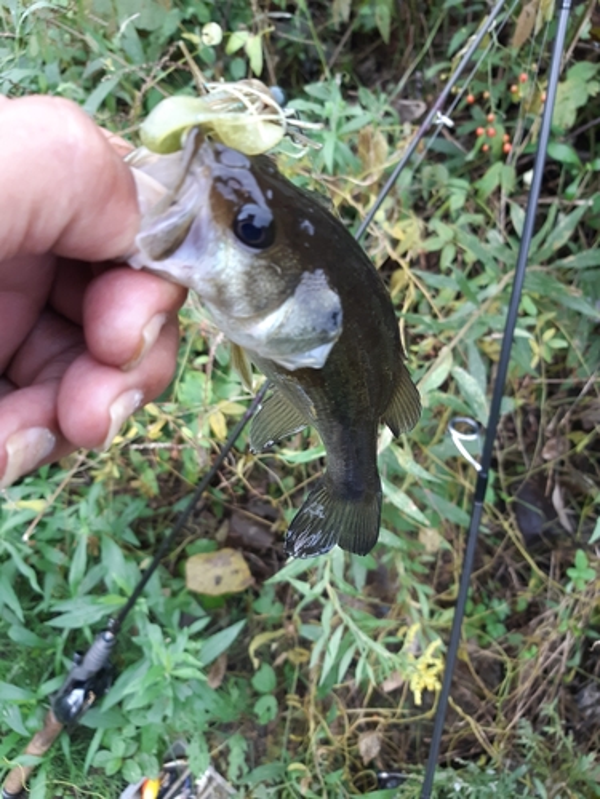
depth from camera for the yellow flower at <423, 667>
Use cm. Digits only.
66.1
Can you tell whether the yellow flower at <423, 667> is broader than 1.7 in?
nope
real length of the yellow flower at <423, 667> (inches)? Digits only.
2.2
